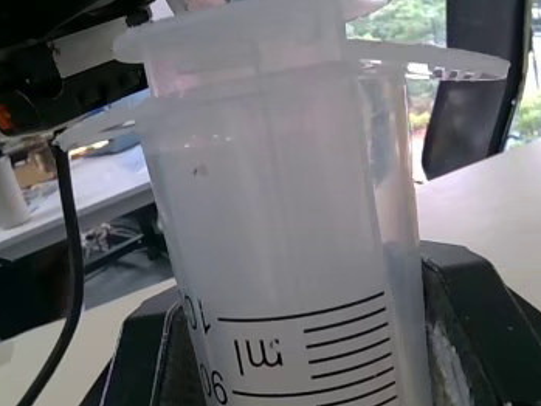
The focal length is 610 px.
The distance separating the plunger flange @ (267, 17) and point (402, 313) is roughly 4 centimeters.
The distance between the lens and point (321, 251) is 7 centimeters.
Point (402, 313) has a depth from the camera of 8 centimeters.
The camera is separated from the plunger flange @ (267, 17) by 7 centimeters.
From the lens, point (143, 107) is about 7 centimeters away.
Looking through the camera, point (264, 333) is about 7 centimeters away.
